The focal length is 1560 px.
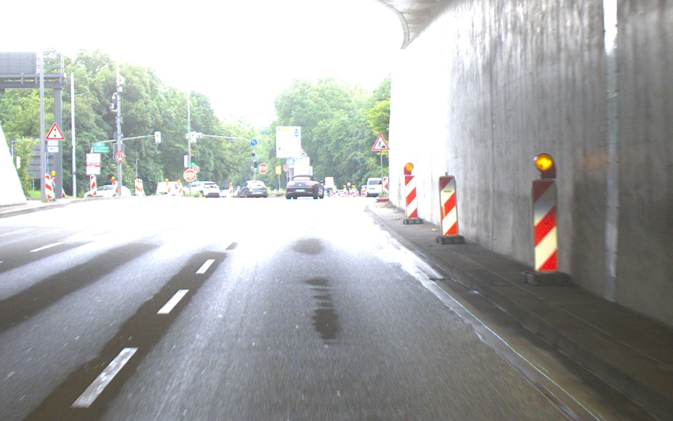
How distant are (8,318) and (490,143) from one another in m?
13.4

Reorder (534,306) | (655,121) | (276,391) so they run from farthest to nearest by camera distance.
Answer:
(534,306), (655,121), (276,391)

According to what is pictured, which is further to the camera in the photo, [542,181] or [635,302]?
[542,181]

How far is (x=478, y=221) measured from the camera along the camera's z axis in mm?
29167

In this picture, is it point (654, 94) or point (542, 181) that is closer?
point (654, 94)

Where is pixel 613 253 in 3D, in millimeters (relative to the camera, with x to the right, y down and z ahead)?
(2792, 433, 15736)

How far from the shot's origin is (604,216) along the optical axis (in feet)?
53.3

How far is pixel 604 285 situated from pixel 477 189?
1297cm

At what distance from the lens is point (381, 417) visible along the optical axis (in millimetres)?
9282

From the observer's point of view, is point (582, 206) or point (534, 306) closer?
point (534, 306)

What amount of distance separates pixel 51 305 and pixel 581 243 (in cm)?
590

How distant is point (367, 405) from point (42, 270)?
12670mm

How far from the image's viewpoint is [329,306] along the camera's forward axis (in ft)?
53.1

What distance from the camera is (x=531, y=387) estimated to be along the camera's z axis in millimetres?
10413

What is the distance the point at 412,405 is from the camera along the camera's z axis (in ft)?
31.9

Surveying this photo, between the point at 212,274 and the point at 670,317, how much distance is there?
9.17 meters

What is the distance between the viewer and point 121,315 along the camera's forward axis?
15.3 meters

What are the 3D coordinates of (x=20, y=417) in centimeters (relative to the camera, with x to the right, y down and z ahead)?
(-190, 124, 937)

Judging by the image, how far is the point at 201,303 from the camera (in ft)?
54.6

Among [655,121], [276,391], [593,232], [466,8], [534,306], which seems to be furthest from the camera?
[466,8]

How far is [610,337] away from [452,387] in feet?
6.31

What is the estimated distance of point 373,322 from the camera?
14676mm

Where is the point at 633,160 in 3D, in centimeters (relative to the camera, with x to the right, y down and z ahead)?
(279, -46, 1467)
